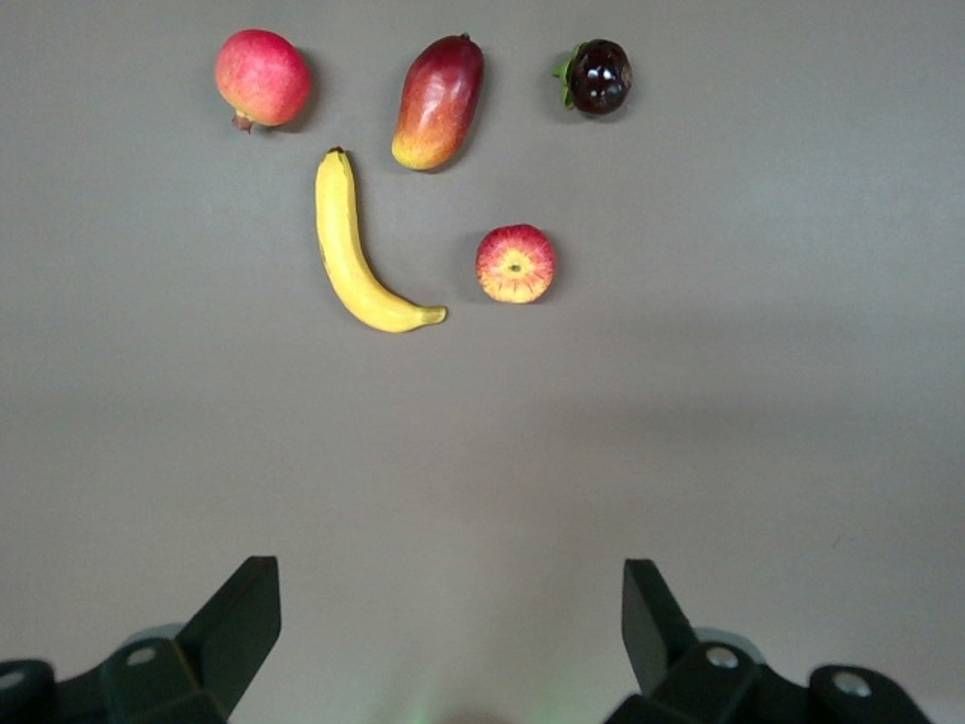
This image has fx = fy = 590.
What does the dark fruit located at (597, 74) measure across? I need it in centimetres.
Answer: 5.8cm.
